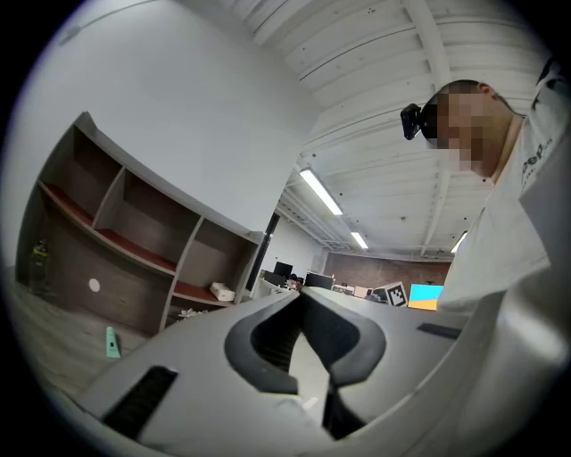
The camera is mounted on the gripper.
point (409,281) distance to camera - 10.5 feet
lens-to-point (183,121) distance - 1.3 feet
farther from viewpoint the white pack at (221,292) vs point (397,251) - point (397,251)
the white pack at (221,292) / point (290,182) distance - 7.8 feet
